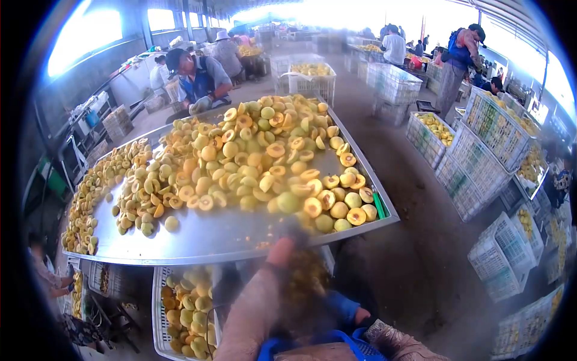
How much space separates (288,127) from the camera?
2.669 ft

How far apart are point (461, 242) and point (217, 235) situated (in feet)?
4.256

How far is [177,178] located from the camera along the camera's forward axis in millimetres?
658

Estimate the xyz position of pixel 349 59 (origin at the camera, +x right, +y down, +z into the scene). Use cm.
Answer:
(100.5, -279.5, 336.5)

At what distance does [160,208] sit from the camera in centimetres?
61.7

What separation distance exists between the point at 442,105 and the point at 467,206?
1062mm

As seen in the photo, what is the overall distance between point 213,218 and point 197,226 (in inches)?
3.18

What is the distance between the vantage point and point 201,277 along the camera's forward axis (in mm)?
678

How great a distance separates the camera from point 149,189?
0.615 meters

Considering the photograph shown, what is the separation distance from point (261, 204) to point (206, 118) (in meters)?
0.889

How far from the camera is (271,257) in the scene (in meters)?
0.415

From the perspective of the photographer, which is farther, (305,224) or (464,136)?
(464,136)

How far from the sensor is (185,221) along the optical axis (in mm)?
623

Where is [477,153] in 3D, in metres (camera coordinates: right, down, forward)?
(1.034, -0.181, 0.723)

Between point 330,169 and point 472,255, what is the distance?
105.3 centimetres

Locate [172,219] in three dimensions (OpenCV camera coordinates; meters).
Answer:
(-0.533, 0.143, 0.599)

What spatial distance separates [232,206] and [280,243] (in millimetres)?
305

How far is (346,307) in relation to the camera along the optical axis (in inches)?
15.29

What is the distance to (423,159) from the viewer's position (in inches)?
51.42
